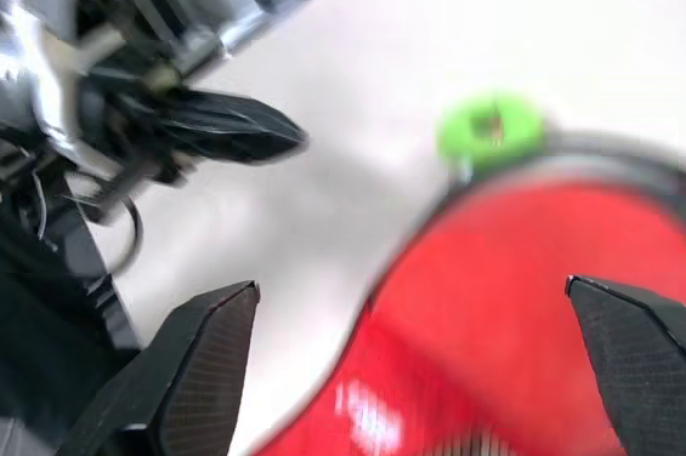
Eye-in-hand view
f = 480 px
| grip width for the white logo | 1.9 cm |
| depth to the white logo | 20.4 cm |
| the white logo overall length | 3.8 cm |
